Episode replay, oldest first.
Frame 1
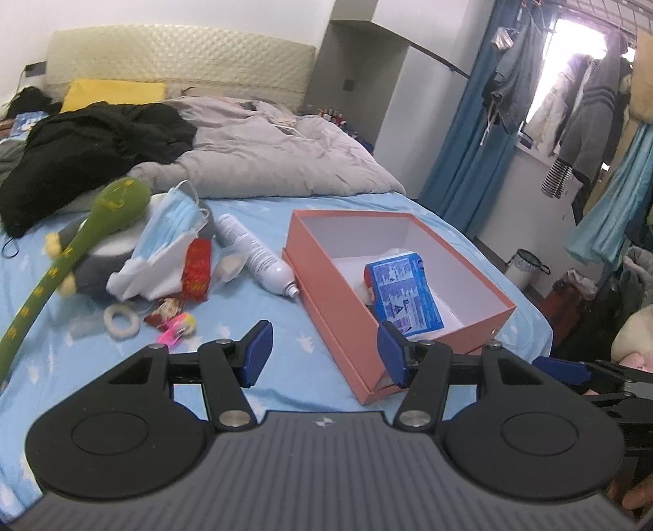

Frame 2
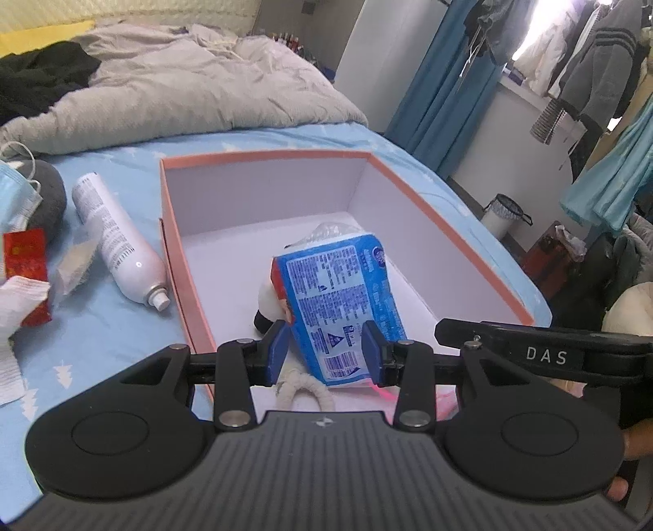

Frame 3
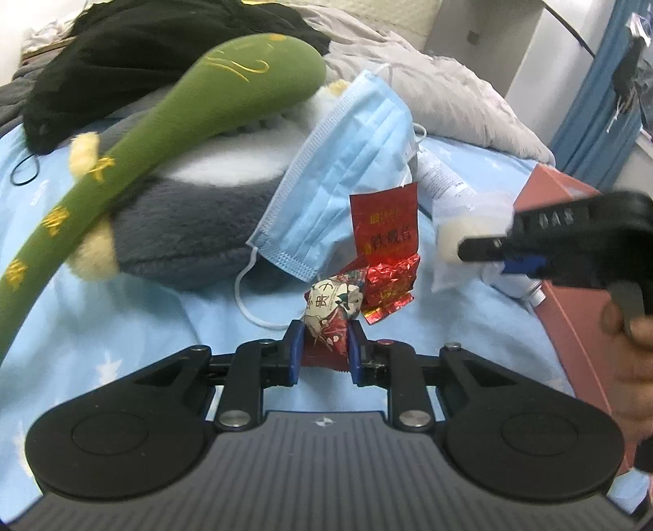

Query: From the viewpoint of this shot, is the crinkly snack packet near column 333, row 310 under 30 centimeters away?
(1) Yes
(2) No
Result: (1) Yes
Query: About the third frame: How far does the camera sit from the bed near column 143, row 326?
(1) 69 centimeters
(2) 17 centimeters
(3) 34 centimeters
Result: (2) 17 centimeters
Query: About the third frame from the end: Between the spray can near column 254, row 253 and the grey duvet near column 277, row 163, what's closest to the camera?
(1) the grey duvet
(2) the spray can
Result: (2) the spray can
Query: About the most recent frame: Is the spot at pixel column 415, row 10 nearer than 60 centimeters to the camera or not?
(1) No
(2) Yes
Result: (1) No
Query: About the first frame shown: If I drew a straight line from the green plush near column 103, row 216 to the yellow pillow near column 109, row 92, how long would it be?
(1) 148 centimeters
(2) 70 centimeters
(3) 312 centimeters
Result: (1) 148 centimeters
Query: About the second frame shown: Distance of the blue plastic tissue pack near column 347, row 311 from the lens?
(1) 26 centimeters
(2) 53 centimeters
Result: (1) 26 centimeters
